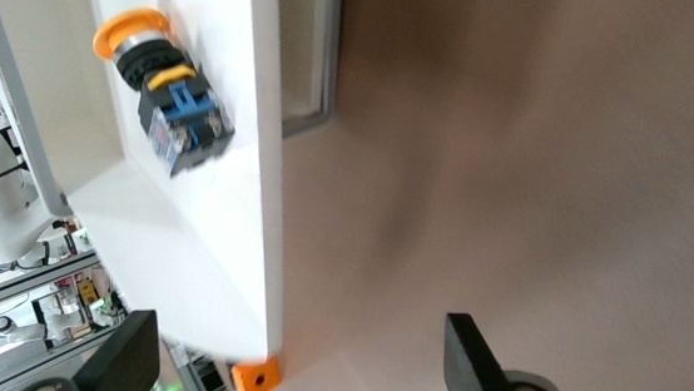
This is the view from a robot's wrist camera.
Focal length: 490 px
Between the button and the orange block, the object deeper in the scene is the orange block.
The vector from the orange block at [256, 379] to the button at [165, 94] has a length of 765 mm.
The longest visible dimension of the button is 98 mm.
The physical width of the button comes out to 35 mm.
